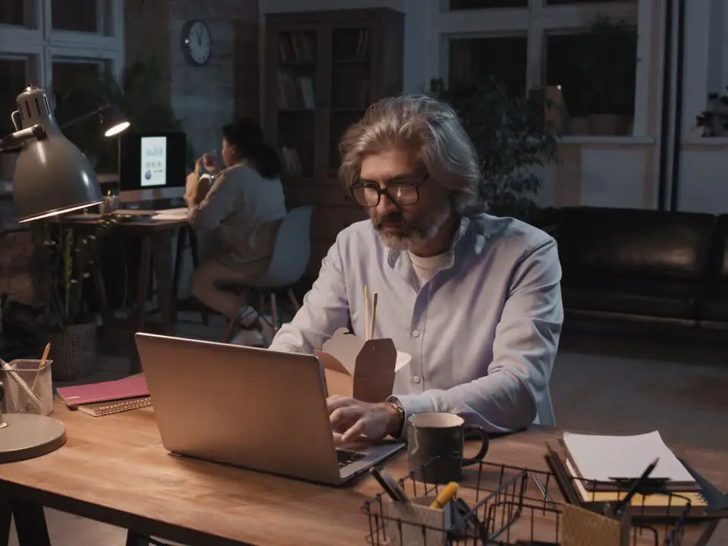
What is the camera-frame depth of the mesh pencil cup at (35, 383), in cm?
198.8
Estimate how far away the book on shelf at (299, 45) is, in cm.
737.9
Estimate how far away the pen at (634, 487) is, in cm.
138.8
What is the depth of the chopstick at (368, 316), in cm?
206.1
